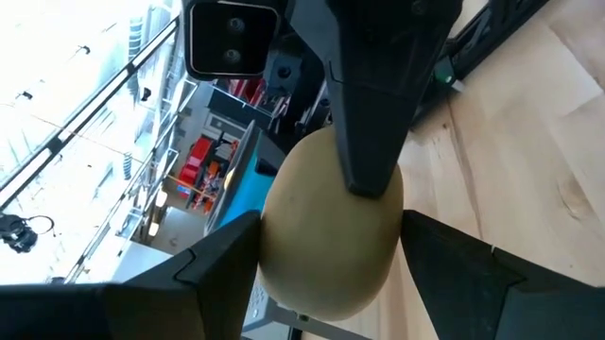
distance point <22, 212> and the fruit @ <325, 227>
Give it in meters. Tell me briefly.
I'd say 5.00 m.
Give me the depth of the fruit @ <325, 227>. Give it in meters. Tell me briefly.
It's 0.09 m away.
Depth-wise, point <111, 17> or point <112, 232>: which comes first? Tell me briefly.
The nearer one is point <111, 17>.
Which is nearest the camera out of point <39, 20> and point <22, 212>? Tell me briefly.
Point <39, 20> is closer to the camera.
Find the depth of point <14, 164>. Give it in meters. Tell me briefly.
Close to 3.28 m.
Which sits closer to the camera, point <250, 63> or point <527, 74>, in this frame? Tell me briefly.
Point <250, 63> is the nearer one.
